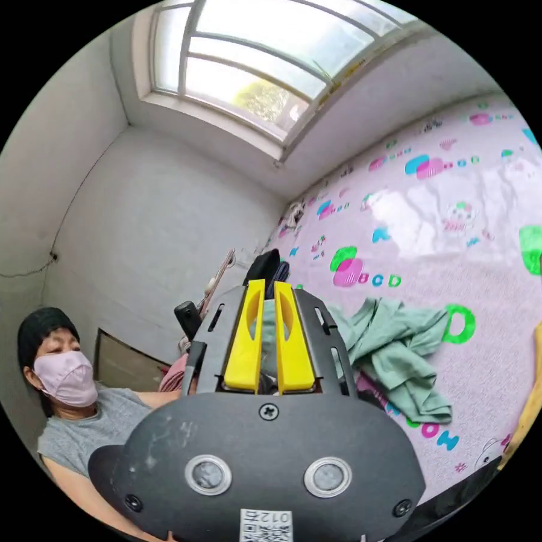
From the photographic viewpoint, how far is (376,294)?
543 mm

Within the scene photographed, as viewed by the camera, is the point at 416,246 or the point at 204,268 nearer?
the point at 416,246

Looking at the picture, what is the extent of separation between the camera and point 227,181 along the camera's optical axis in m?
2.021

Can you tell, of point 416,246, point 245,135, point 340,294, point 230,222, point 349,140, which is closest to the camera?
point 416,246

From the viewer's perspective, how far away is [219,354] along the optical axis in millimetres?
65

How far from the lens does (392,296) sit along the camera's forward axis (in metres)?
0.478

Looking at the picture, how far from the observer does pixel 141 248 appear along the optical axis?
5.646ft

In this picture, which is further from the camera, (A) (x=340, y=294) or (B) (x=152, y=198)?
(B) (x=152, y=198)

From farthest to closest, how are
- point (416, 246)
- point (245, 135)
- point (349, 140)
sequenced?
1. point (245, 135)
2. point (349, 140)
3. point (416, 246)

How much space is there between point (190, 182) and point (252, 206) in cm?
87.4

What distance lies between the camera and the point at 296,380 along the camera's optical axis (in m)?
0.058

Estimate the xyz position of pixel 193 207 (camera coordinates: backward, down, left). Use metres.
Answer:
(-1.916, -0.804, 0.959)

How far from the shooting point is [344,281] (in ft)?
2.396

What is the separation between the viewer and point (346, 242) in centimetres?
84.7

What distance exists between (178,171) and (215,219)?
2.682ft

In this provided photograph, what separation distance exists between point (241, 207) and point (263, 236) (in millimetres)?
473

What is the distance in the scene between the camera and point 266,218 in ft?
7.379

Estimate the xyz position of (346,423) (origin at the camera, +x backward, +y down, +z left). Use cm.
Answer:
(-3.7, 4.7, -2.4)

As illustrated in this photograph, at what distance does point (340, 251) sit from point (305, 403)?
2.968 ft

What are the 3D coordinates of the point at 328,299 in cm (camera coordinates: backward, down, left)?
(-76.1, 13.2, -26.7)

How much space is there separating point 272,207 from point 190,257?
4.151 ft

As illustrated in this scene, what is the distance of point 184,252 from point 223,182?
40.34 inches

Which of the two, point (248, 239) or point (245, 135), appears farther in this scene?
point (248, 239)
